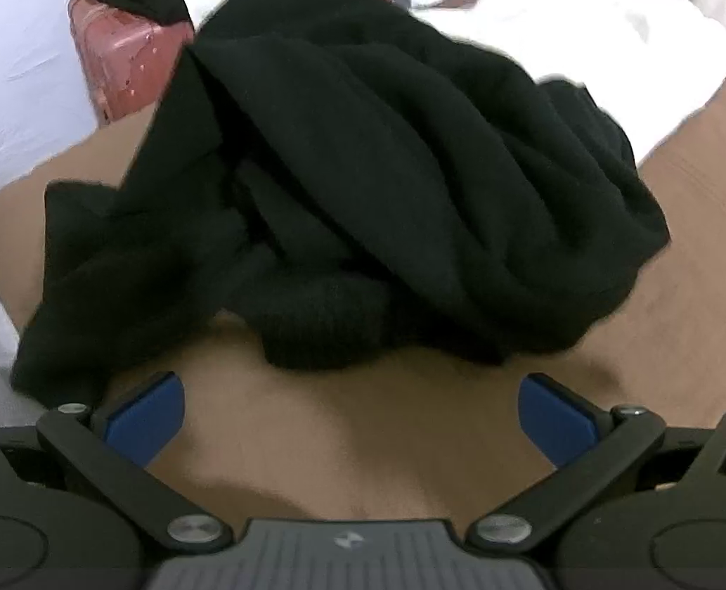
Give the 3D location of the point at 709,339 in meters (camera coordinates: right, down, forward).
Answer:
(0.274, 0.039, 0.346)

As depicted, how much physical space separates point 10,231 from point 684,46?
0.771 m

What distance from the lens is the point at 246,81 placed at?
27.0 cm

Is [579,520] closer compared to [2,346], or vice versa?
[579,520]

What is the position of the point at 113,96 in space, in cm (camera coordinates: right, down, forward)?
(-32.3, -25.4, 58.6)

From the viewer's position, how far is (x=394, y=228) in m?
0.270

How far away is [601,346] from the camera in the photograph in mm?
351

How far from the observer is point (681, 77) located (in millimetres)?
463

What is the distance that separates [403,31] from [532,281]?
17.5 cm

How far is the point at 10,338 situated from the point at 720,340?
22.30 inches

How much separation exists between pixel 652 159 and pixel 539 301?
0.996 feet

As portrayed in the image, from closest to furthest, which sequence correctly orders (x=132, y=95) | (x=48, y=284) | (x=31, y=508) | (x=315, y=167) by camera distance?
(x=31, y=508) → (x=315, y=167) → (x=48, y=284) → (x=132, y=95)

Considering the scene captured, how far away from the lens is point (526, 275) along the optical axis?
0.271 m

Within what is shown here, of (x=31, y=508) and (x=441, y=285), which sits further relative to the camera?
(x=441, y=285)

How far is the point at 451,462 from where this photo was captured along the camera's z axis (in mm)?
314

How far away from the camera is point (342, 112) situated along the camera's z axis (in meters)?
0.270

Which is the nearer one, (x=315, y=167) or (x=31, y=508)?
(x=31, y=508)

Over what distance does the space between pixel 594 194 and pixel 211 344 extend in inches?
10.74

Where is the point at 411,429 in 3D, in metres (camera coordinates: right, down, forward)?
(0.031, 0.087, 0.329)

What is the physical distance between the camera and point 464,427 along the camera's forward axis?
32.8cm

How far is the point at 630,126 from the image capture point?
16.58 inches

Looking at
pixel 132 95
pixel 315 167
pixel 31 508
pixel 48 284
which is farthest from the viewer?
pixel 132 95

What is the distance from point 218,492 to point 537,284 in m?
0.228
